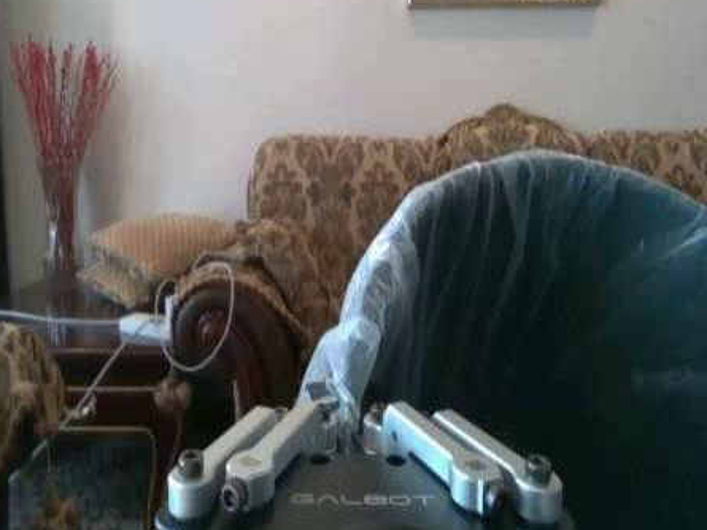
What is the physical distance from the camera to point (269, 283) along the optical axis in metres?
1.47

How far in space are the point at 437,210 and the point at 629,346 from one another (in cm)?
11.0

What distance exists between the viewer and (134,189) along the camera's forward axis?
2.21 meters

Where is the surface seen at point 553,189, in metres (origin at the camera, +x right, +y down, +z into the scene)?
(0.096, -0.028, 0.256)

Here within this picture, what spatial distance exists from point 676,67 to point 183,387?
220.4 centimetres

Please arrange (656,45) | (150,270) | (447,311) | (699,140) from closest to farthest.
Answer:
(447,311) → (150,270) → (699,140) → (656,45)

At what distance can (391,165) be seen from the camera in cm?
195.4

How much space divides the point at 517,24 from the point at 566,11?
0.21m

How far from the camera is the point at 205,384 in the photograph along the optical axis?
1383 millimetres

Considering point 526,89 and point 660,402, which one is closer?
point 660,402

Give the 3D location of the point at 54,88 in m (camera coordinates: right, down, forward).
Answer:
(-1.224, -0.543, 1.998)

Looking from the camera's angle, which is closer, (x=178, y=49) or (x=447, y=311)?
(x=447, y=311)

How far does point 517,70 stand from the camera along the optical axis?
2.22m

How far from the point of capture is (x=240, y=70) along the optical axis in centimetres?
217.7

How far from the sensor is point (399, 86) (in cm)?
221.2

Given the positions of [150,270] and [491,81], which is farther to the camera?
[491,81]

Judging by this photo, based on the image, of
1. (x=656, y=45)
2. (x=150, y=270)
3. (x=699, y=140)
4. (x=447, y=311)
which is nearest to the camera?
(x=447, y=311)

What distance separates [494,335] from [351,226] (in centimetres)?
167.5

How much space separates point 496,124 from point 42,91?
5.932 ft

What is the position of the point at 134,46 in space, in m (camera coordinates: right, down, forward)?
(-0.959, -0.715, 2.149)

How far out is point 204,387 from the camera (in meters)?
1.39

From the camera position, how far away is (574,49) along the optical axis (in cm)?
222.3

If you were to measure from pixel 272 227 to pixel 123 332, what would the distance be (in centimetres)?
50.9
